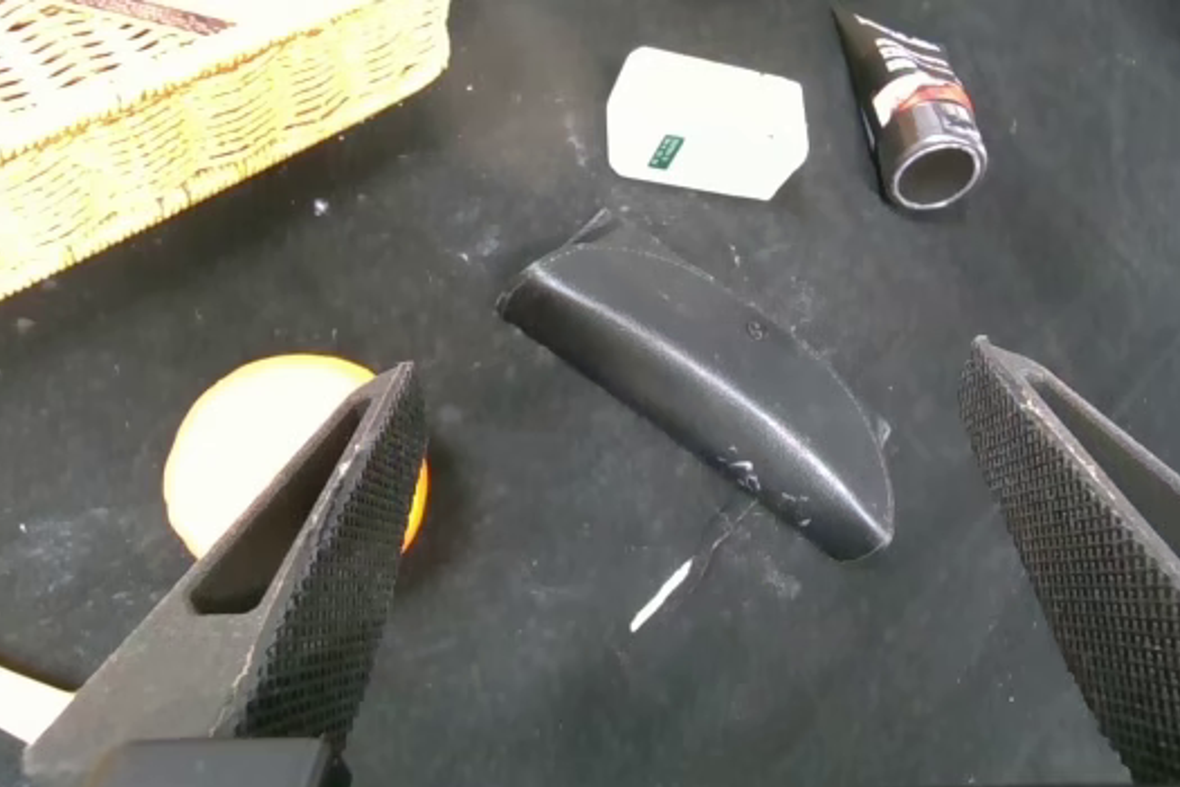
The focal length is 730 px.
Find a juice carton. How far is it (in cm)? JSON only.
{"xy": [706, 124], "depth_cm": 30.1}
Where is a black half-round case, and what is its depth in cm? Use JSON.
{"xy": [702, 394], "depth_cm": 27.3}
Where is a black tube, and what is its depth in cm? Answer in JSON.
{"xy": [915, 102], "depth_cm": 35.6}
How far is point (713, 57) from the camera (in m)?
0.369
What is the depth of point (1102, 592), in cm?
9.1
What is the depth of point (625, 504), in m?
0.286
